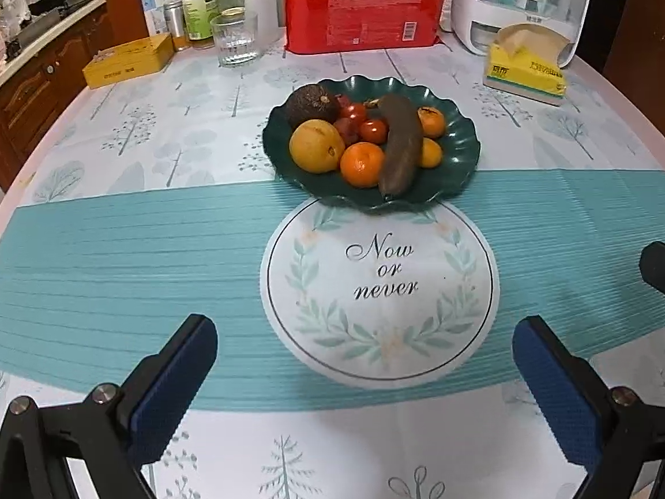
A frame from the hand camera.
Comparing the yellow fruit at pixel (316, 146) and the yellow tissue pack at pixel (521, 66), the physically smaller object is the yellow fruit.
The yellow fruit at pixel (316, 146), compared to the yellow tissue pack, appears on the left side in the image.
The way the yellow fruit at pixel (316, 146) must go, vertically in the frame, to land at the yellow tissue pack is up.
